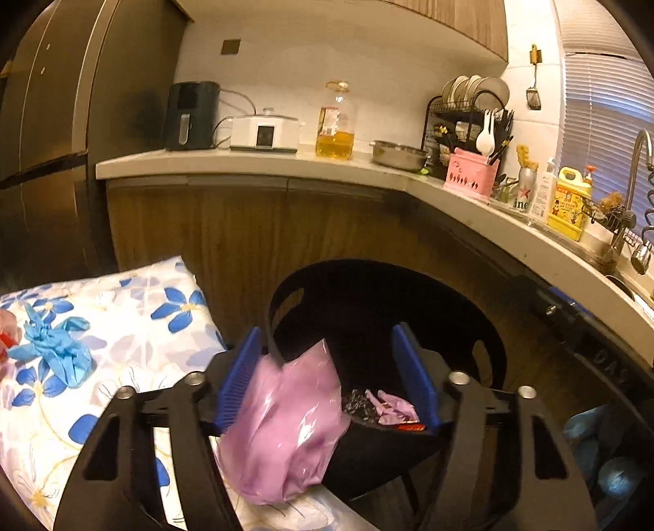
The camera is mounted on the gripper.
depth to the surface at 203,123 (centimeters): 79.4
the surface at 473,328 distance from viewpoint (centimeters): 23.9
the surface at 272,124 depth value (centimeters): 76.9
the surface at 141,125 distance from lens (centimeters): 69.0
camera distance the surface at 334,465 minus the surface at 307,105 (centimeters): -86.1
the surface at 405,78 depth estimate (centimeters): 98.8
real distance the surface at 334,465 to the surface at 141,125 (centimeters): 117.2
